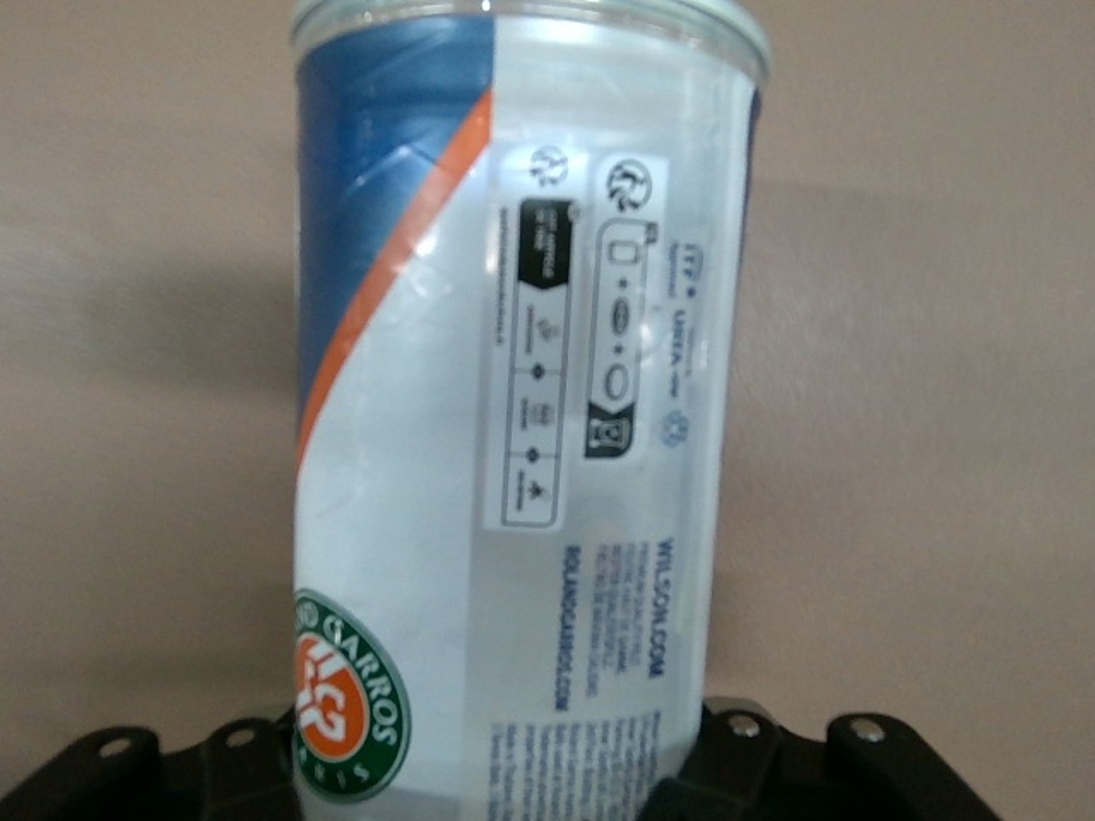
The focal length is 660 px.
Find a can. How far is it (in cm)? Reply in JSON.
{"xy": [526, 170], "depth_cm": 7.9}
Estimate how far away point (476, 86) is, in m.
0.08
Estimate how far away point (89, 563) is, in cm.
17.9
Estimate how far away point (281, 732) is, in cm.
11.0
